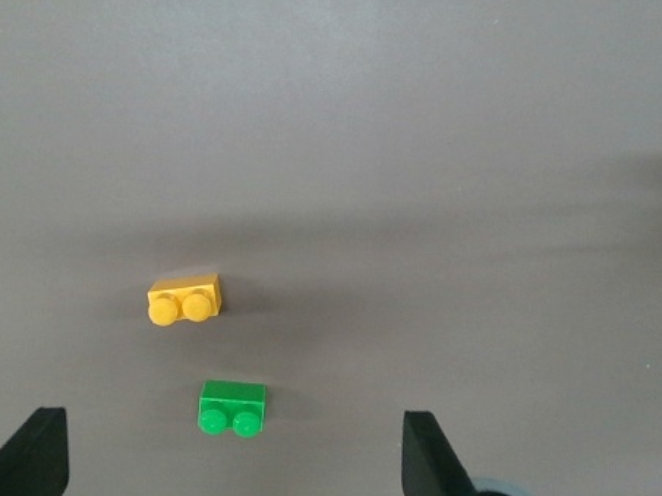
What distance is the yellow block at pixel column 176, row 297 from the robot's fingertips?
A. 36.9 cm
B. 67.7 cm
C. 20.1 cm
A
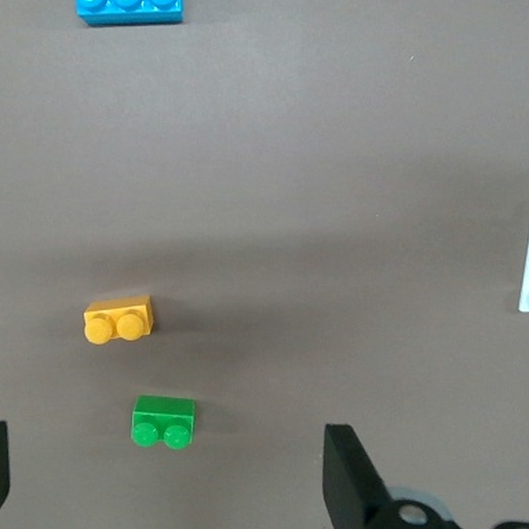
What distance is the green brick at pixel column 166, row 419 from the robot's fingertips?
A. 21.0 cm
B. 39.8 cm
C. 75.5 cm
B
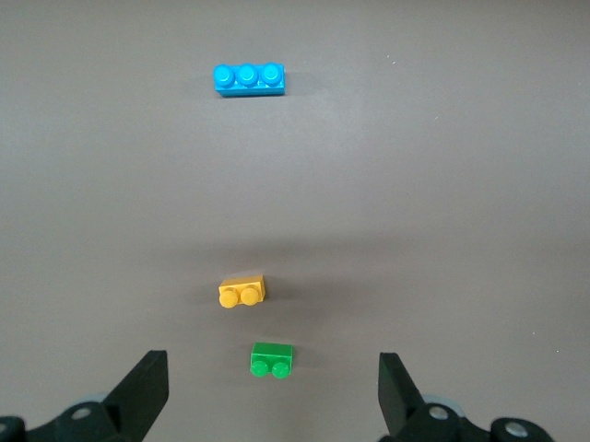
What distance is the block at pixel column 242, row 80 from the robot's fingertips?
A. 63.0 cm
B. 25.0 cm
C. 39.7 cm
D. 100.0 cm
C
